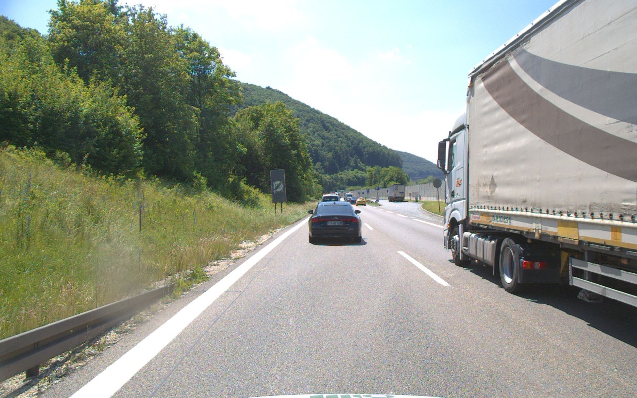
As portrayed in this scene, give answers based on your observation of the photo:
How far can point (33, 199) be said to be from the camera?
13509mm

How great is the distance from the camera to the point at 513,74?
8810 mm

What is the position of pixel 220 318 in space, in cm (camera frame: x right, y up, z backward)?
(-138, -156, -712)

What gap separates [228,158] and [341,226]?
2904cm

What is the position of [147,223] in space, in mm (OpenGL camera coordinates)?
(-6530, -970, -19898)

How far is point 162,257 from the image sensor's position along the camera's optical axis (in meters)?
13.8

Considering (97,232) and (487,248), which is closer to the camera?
(487,248)

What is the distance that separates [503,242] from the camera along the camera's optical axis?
9.52 metres

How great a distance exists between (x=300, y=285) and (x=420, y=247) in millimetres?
8288

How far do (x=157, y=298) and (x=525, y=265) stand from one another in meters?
5.85

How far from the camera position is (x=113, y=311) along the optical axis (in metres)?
6.39

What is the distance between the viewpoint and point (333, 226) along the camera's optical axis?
1784 centimetres

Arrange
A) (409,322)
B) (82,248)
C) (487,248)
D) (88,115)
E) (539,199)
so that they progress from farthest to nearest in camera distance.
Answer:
(88,115), (82,248), (487,248), (539,199), (409,322)

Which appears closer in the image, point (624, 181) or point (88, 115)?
point (624, 181)

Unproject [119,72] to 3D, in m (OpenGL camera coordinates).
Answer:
(-13.50, 7.75, -35.39)

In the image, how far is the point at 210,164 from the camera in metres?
41.6

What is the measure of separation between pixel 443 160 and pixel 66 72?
977 inches

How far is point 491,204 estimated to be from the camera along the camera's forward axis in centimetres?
999

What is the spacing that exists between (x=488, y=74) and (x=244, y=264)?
22.2 ft

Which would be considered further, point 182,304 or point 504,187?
point 504,187

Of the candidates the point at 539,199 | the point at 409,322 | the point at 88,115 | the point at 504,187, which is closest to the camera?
the point at 409,322

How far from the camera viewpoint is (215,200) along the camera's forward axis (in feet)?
107

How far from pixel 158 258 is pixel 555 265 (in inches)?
326
